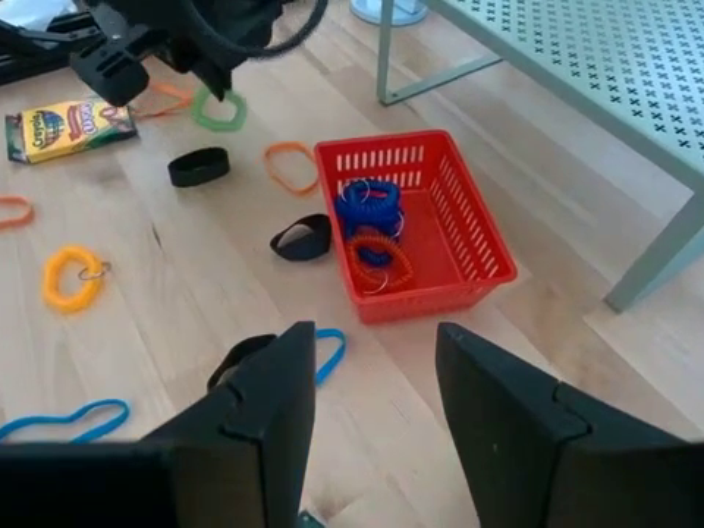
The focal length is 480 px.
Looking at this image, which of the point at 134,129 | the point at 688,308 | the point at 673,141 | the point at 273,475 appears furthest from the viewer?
the point at 134,129

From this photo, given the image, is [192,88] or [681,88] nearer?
[681,88]

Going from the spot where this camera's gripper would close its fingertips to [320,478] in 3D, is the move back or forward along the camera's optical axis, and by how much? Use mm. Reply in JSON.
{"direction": "forward", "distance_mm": 179}

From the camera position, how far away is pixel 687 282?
390 mm

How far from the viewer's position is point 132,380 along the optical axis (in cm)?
31.7

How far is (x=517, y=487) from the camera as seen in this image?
0.07 meters

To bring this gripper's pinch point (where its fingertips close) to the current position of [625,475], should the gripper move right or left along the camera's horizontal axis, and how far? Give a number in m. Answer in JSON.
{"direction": "right", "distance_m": 0.021}

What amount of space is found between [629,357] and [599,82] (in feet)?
0.63

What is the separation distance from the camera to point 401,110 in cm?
50.1

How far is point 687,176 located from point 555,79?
101mm

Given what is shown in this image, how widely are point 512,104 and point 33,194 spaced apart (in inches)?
18.91

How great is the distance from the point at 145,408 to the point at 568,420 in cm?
30.1

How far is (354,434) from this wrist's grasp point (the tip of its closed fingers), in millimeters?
216

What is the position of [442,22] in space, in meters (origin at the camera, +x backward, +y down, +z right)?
(-0.611, -0.310, 0.115)

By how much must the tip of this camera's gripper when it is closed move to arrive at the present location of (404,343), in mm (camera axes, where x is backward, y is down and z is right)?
(-235, 40, 30)

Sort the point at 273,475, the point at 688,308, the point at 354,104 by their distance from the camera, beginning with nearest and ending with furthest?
the point at 273,475
the point at 688,308
the point at 354,104

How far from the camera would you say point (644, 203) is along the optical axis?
0.44m

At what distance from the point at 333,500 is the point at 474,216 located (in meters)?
0.22

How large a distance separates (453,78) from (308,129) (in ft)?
0.61

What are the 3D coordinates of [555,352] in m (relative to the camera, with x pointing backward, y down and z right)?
(-0.347, 0.064, 0.146)

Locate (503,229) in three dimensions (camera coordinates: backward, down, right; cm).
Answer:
(-41.2, -3.0, 13.0)

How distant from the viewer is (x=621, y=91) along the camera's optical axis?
11.87 inches

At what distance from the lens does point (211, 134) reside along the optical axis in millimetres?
466

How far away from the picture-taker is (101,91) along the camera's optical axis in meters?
0.31

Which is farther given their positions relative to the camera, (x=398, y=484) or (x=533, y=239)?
(x=533, y=239)

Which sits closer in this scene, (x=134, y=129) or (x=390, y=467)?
(x=390, y=467)

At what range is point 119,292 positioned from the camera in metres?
0.36
